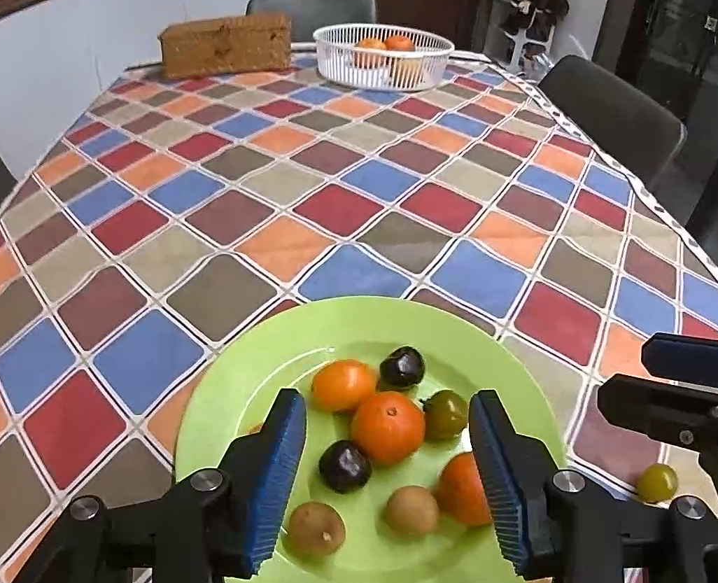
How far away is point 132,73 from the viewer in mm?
774

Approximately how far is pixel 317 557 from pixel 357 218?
297mm

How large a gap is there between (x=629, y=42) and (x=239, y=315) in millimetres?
1914

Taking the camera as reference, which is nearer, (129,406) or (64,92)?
(129,406)

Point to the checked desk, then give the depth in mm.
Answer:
(322, 180), 450 mm

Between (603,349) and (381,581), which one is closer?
(381,581)

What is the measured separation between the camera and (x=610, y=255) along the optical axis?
39.3 cm

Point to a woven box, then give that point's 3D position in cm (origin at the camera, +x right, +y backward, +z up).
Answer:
(226,43), at (-25.4, -68.2, 45.9)

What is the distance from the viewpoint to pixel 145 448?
0.754 ft

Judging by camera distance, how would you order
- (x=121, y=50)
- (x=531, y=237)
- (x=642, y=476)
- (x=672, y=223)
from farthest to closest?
(x=121, y=50), (x=672, y=223), (x=531, y=237), (x=642, y=476)

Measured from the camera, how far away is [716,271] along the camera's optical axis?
385 mm

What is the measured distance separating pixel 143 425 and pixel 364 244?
9.05 inches

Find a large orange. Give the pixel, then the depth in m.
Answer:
(387, 426), 0.217 m

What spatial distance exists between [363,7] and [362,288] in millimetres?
1031

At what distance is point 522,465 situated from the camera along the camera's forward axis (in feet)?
0.282

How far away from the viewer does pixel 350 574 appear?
0.183 metres

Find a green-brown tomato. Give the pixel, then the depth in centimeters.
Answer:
(446, 414), 23.2 centimeters

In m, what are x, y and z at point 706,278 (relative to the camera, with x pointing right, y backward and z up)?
(0.401, -0.380, 0.015)

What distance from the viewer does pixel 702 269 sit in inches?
15.38

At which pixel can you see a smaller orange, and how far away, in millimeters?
(343, 384), 234 millimeters

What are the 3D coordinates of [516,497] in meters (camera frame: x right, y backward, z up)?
(0.032, -0.078, -0.043)

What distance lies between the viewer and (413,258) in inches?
14.40

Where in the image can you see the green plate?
(466,383)
